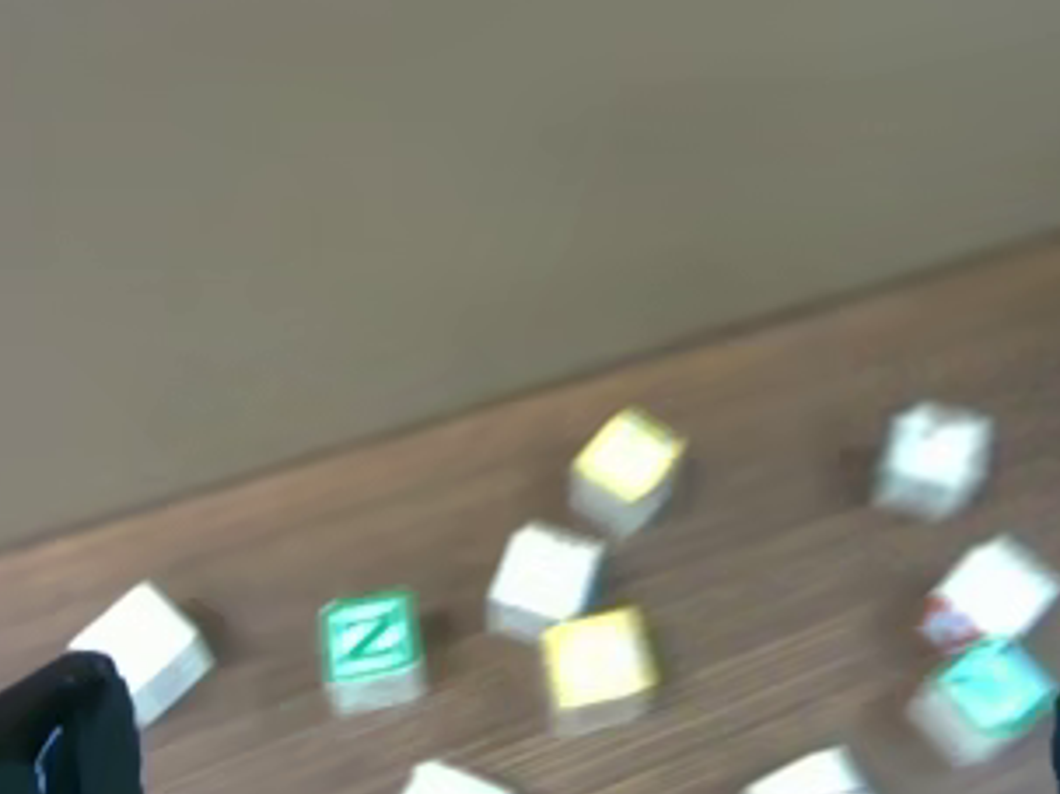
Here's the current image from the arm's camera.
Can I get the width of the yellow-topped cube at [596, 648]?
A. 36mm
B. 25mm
A. 36mm

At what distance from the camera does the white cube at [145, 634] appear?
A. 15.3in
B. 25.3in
A. 15.3in

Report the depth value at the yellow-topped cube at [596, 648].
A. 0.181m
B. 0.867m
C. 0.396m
C. 0.396m

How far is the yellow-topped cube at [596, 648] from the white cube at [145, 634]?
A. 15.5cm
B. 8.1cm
A. 15.5cm

